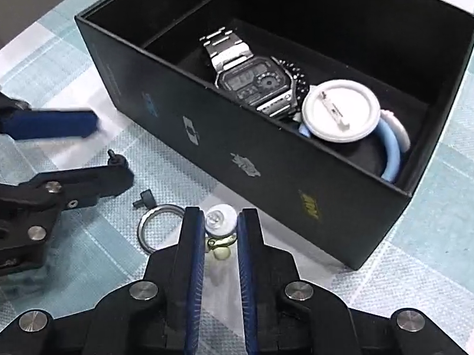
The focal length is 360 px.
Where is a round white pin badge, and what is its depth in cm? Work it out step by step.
Position in the image: (341, 109)
Opposite edges: (300, 111), (381, 111)
Size in the image = 381 - 300 = 81 px
Physical size ≈ 4.3 cm
Distance = focal length · physical size / size in the image = 360 · 4.3 / 81 = 19.1 cm
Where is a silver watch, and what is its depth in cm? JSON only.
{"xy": [250, 79], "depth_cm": 19.5}
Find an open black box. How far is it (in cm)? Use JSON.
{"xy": [247, 153], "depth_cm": 14.1}
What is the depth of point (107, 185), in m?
0.17
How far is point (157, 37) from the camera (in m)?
0.22
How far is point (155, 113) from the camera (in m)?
0.18
